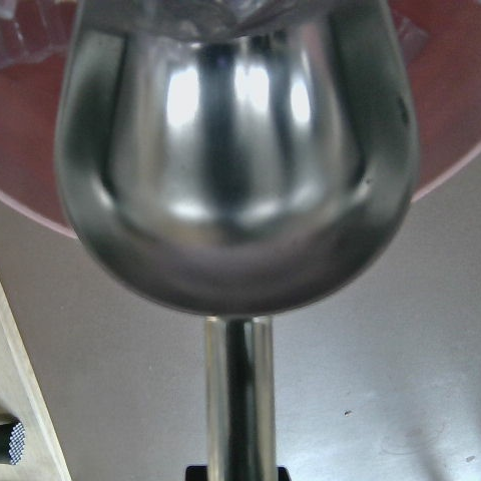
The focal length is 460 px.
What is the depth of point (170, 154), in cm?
13.5
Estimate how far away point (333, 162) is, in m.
0.142
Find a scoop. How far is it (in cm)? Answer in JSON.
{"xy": [236, 174], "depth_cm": 13.4}
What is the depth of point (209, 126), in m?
0.135
